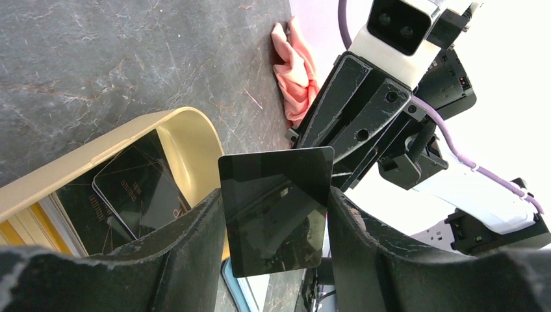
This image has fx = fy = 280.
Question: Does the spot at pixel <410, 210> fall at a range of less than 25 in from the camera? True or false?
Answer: false

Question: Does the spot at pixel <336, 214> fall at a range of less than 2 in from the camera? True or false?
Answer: false

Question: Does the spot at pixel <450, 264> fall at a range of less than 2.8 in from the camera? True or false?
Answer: true

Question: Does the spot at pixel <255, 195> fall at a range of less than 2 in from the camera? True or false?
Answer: false

